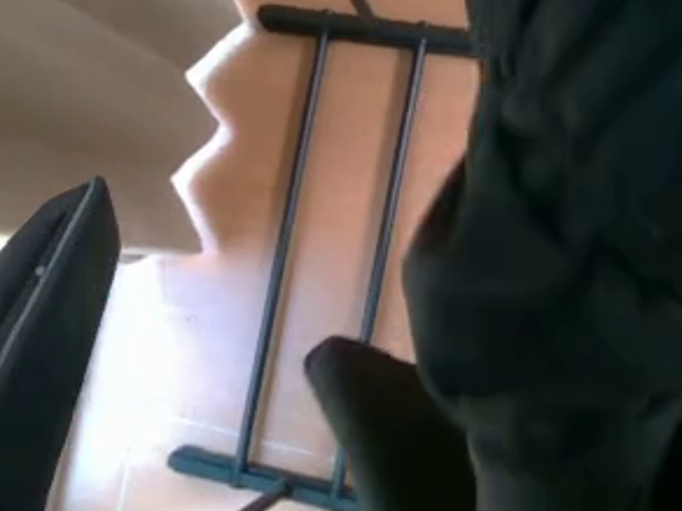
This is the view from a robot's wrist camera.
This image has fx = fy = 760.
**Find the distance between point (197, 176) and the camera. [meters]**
1.283 m

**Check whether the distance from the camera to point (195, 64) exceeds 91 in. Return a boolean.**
false

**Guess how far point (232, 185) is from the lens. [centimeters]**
126.8 cm

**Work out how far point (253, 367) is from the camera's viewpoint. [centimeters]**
124.0 cm

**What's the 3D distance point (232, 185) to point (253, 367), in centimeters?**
30.2 cm

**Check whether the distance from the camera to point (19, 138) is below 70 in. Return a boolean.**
true

